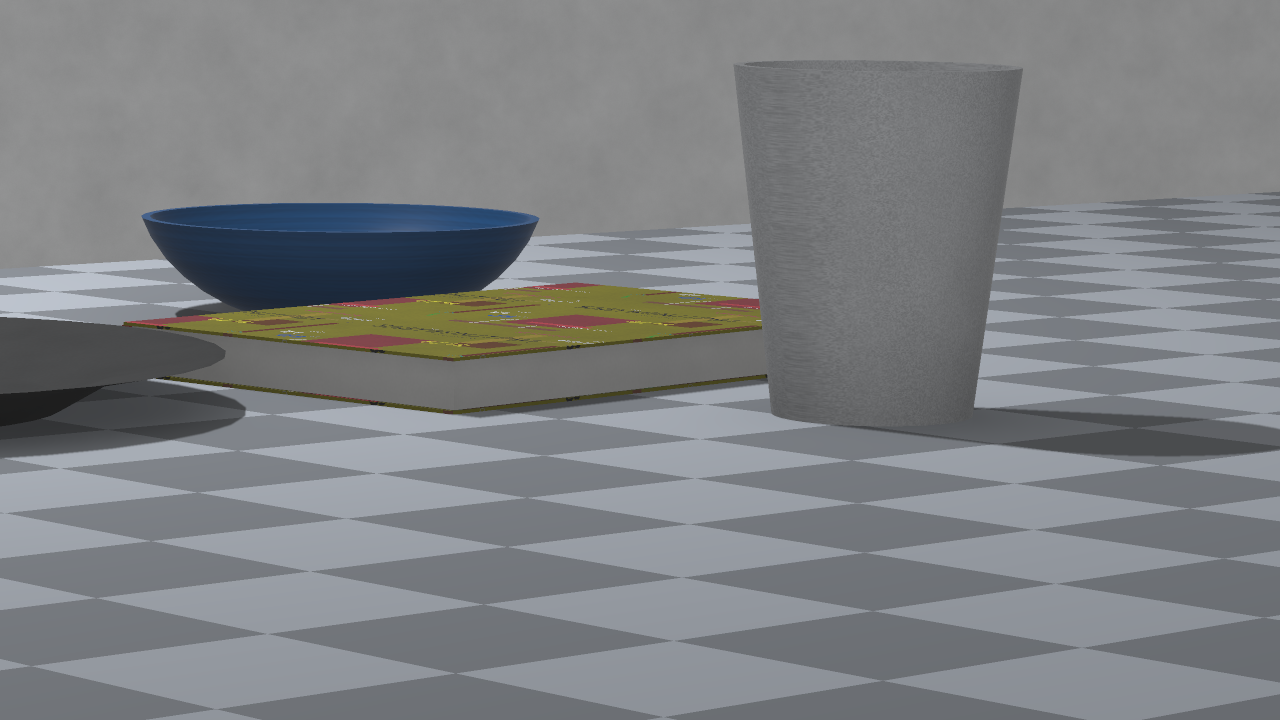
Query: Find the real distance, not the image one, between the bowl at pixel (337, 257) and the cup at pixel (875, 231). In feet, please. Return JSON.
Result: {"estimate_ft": 1.0}
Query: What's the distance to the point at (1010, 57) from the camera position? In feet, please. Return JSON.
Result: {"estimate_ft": 14.3}
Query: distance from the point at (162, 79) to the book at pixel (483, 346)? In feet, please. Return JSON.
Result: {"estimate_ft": 9.4}
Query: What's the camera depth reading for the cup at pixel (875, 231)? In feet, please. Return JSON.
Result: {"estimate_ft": 4.0}
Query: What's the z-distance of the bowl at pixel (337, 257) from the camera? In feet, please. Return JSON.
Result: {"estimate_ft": 4.8}
